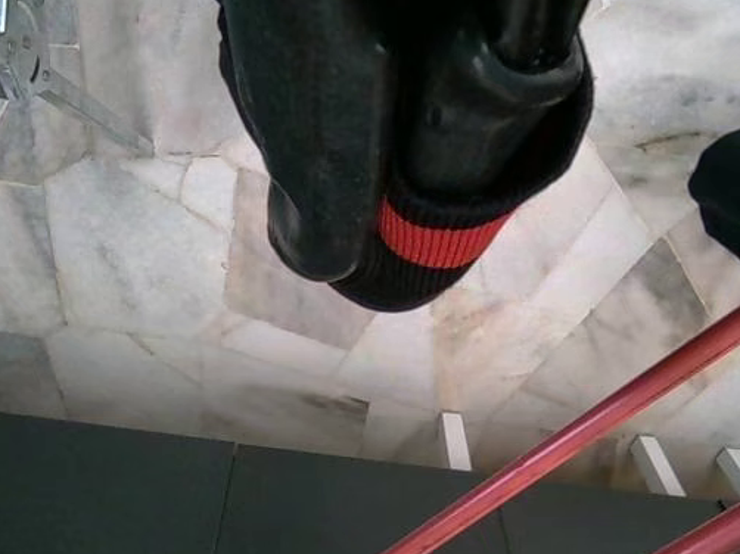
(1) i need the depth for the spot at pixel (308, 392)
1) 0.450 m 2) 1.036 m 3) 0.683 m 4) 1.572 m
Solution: 2)
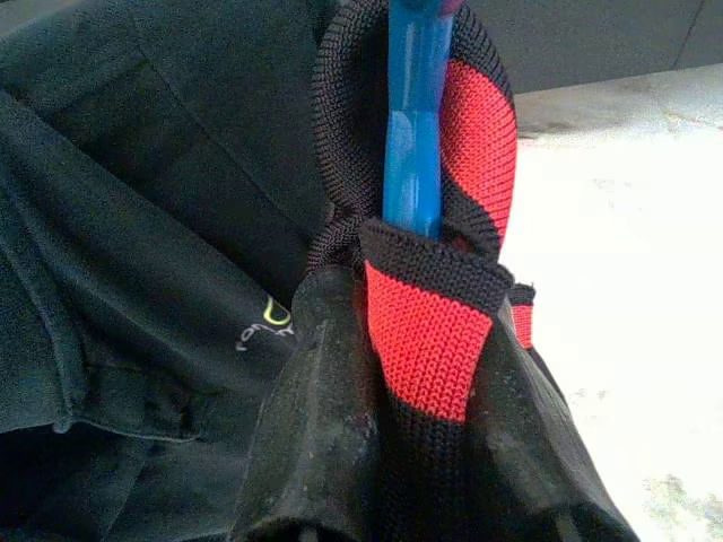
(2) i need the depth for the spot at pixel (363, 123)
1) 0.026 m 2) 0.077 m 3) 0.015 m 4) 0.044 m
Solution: 2)
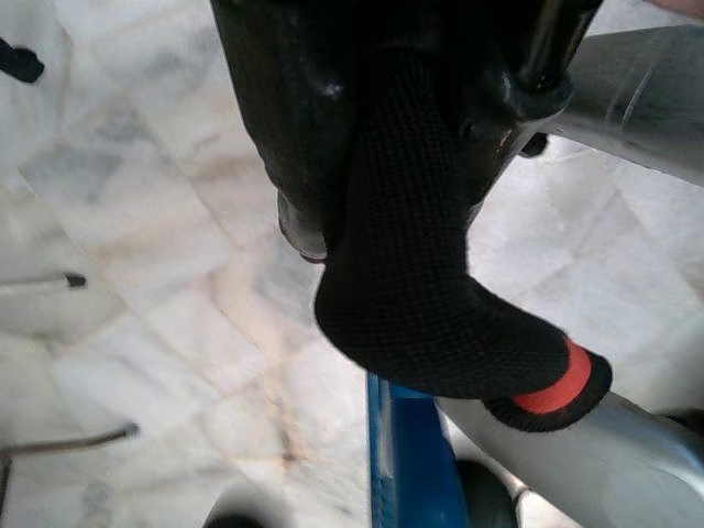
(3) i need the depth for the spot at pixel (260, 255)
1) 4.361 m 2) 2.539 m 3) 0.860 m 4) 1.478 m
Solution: 3)
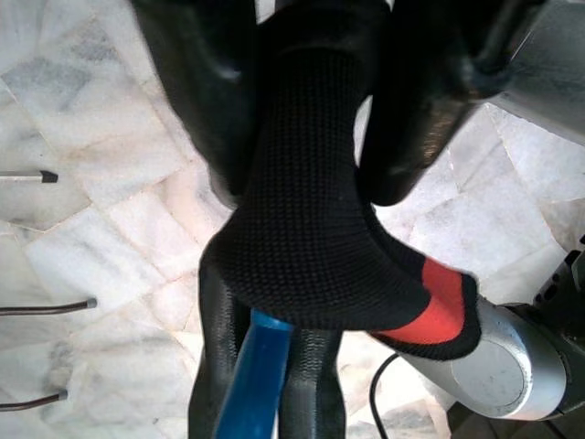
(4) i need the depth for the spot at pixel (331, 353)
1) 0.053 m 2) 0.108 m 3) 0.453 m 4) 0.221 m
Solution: 2)
